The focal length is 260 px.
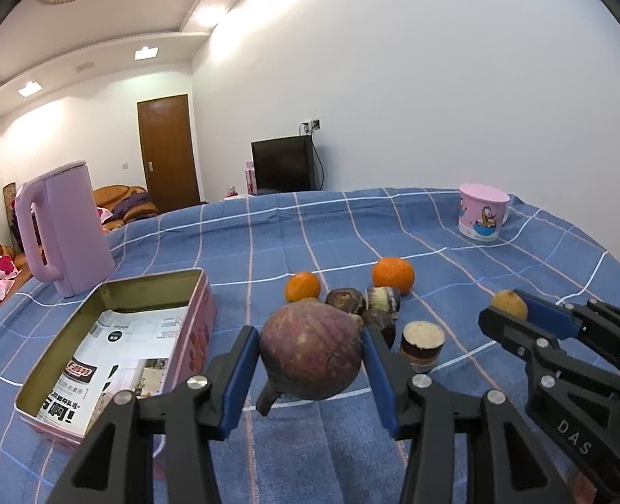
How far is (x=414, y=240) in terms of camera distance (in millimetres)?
403

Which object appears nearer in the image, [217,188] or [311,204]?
[311,204]

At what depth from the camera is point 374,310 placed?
201mm

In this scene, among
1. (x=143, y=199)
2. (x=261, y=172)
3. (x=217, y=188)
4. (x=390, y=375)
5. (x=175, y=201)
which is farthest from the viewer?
(x=175, y=201)

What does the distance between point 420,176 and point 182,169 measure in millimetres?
3915

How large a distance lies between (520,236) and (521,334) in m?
0.398

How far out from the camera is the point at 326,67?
139.9 centimetres

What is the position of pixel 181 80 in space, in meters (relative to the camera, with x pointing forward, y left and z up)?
(3.316, 2.134, 2.914)

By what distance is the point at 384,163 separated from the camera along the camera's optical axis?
135.0cm

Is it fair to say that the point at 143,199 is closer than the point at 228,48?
No

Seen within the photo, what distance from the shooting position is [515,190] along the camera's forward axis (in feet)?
2.662

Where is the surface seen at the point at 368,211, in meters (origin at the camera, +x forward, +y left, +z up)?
(0.462, -0.105, 0.074)

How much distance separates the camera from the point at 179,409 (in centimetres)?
5.8

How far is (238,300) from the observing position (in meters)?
0.280

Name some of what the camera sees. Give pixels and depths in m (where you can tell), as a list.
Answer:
- open pink tin [189,336]: 0.172 m
- dark stem [268,398]: 0.112 m
- lilac kettle [67,229]

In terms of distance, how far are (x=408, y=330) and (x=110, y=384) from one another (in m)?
0.257

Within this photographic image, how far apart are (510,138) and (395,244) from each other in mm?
898

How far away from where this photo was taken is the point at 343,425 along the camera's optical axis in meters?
0.137
